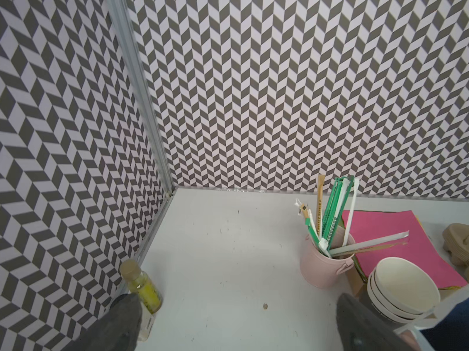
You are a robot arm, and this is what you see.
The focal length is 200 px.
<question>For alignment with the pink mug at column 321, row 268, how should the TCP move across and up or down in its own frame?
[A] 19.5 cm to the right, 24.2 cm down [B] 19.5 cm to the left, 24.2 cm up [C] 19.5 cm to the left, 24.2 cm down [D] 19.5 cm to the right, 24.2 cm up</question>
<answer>A</answer>
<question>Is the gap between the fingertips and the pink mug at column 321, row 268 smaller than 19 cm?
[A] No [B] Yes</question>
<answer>A</answer>
